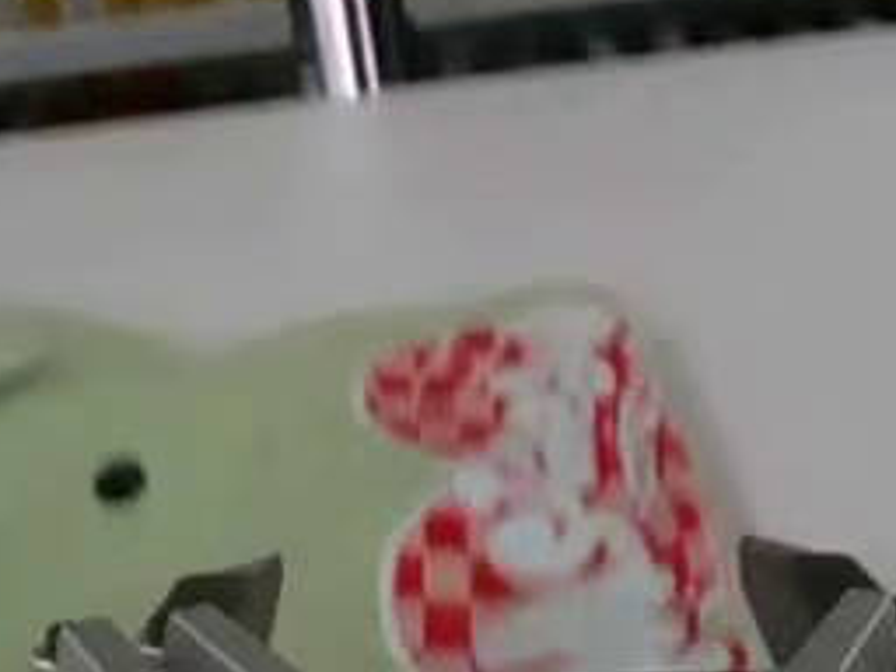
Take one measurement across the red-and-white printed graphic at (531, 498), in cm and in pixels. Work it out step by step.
True span ~ 7.8 cm
Endpoints: (416, 511), (697, 481)
Span in pixels = sqrt((697 - 416)**2 + (511 - 481)**2) = 283 px
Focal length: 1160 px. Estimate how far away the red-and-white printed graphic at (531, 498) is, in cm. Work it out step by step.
Distance from the camera = focal length * true span / span in pixels = 1160 * 7.8 / 283 = 32.0 cm
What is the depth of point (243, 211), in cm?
50.2
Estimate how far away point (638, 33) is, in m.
1.249
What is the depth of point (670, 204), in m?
0.468
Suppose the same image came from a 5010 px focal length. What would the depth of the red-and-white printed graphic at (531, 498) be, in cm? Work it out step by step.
Distance from the camera = focal length * true span / span in pixels = 5010 * 7.8 / 283 = 138.1 cm
